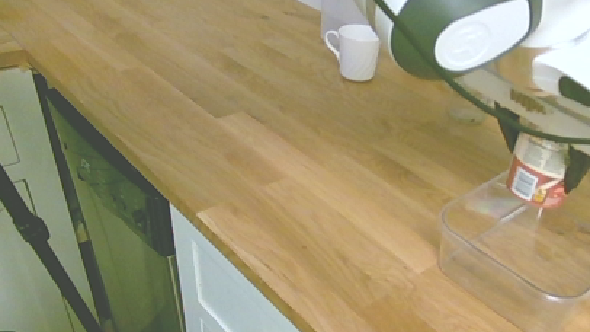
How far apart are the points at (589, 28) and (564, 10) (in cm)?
3.2
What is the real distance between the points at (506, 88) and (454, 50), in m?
0.178
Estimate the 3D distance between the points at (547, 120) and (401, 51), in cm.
20.3
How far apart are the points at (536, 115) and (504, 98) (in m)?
0.040
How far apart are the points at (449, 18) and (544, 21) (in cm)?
9.3
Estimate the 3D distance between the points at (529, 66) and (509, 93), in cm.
9.6
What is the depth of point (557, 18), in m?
0.417
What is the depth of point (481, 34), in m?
0.382
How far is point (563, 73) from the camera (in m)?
0.440
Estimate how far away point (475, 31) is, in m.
0.379
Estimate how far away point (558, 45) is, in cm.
43.4
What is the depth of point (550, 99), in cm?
50.8
